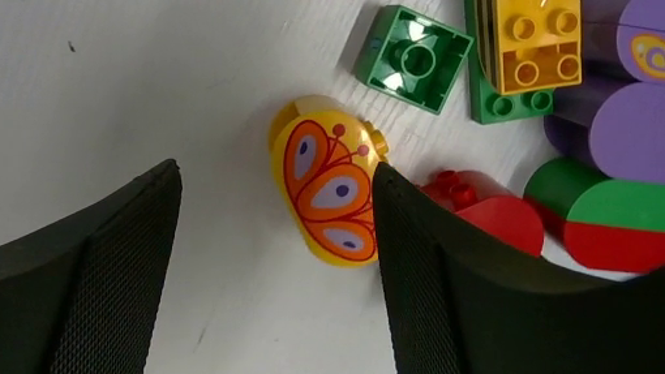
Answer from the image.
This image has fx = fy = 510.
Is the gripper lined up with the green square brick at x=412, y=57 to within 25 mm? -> no
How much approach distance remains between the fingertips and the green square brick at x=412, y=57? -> 61 mm
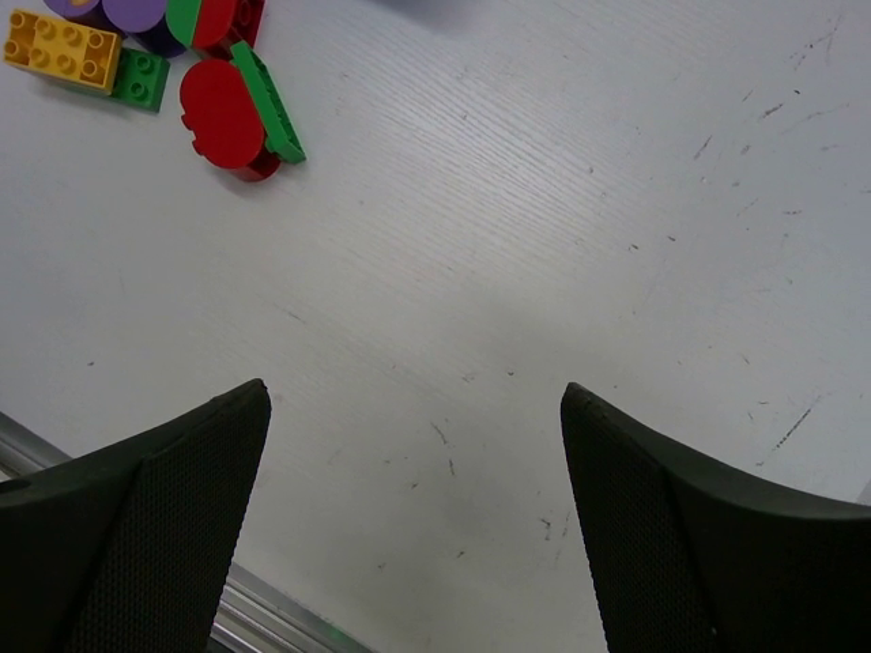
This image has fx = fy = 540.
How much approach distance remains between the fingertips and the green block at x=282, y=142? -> 187 mm
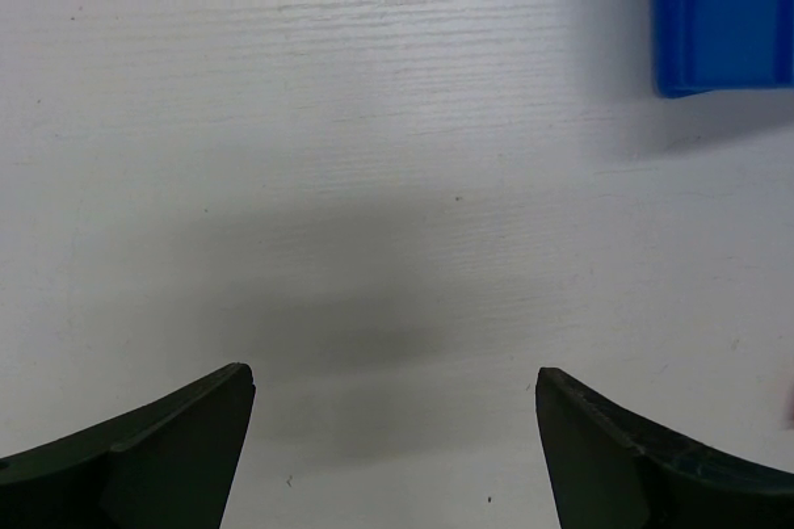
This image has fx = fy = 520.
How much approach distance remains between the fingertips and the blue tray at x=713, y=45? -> 120 mm
